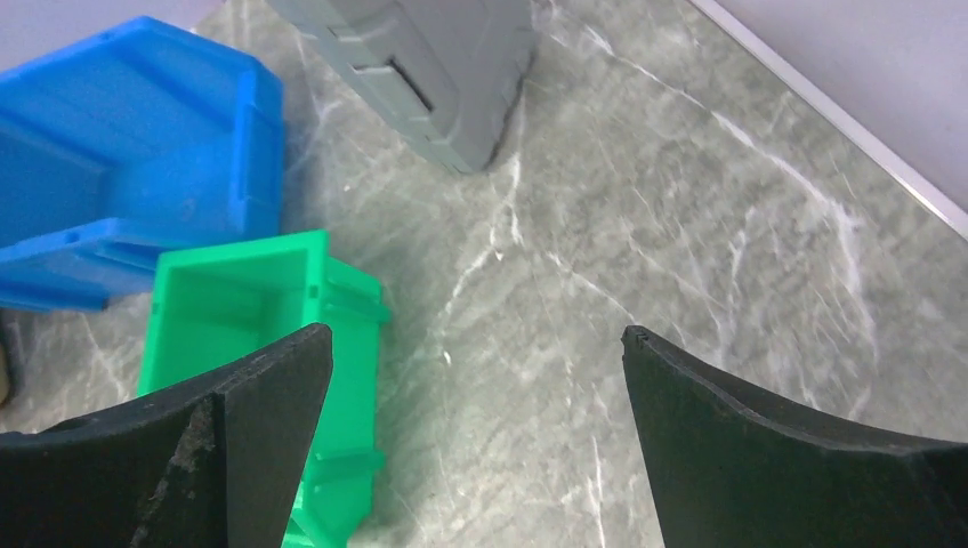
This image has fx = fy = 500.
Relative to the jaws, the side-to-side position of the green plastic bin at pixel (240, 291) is 17 cm to the left.
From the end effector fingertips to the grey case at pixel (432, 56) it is 16 cm.
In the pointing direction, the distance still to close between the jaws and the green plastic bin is 12 cm.
